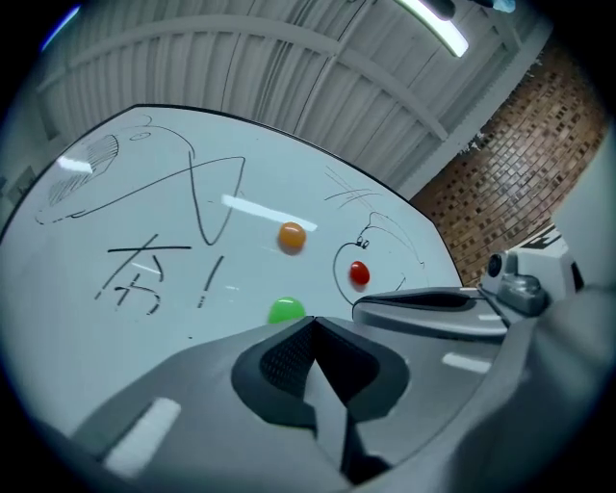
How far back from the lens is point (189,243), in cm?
10.1
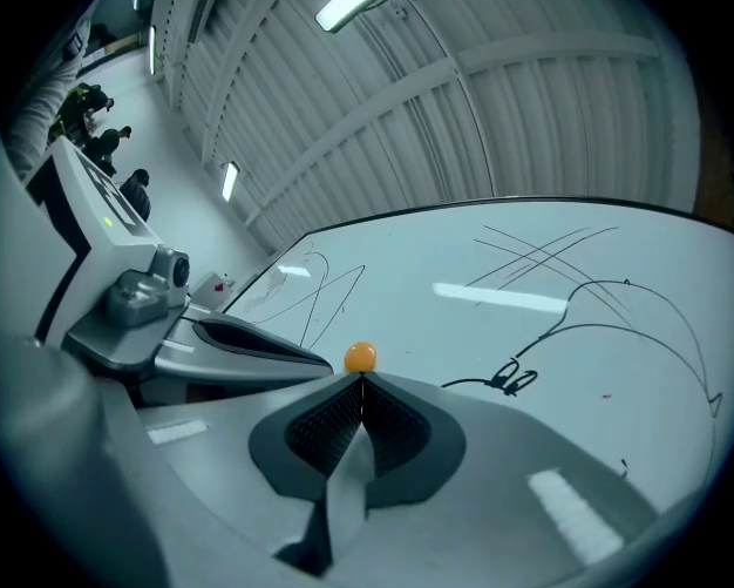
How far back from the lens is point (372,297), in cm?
20.0
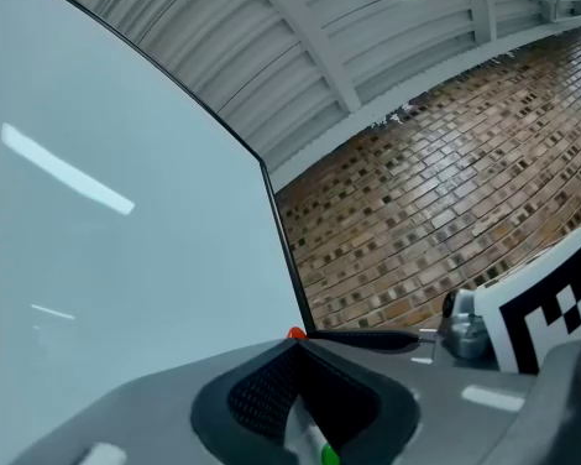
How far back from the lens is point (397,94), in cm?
105.4
